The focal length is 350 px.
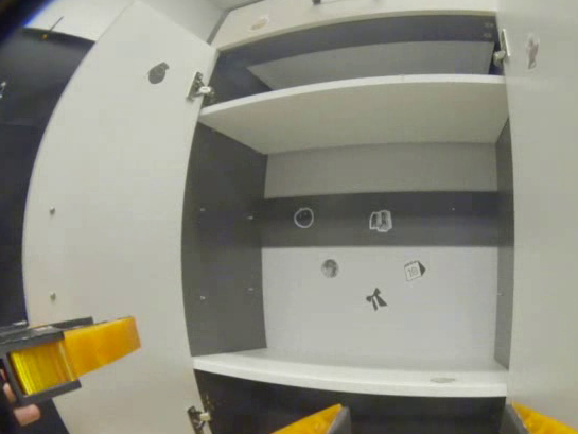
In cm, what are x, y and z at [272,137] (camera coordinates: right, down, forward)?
(-4.2, -17.2, 64.7)

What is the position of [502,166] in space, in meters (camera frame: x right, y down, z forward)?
(0.335, -0.110, 0.475)

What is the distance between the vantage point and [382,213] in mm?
640

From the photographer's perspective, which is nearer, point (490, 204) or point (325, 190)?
point (490, 204)

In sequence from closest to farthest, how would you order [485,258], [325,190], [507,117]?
[507,117] → [485,258] → [325,190]

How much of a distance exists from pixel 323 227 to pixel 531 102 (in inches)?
19.73

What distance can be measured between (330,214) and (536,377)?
0.534 meters

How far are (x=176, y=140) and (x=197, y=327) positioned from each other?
0.350 meters

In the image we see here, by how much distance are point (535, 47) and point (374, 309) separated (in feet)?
1.871

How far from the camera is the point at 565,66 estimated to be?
0.149 metres

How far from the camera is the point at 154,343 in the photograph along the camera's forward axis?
47.5 centimetres

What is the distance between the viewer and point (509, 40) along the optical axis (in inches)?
11.98

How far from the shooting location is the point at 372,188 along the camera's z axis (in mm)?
655

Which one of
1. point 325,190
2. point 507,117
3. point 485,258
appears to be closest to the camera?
point 507,117

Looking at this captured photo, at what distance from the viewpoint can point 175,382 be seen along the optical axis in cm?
48.0

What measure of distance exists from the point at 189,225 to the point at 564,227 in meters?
0.536

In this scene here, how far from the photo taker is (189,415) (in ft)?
1.556

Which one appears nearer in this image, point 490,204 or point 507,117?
point 507,117

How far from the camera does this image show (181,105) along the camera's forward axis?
53.7cm

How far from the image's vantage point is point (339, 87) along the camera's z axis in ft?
1.414

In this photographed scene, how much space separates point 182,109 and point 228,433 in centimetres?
64.3

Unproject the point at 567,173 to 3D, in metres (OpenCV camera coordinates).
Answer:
(0.171, -0.042, 0.163)
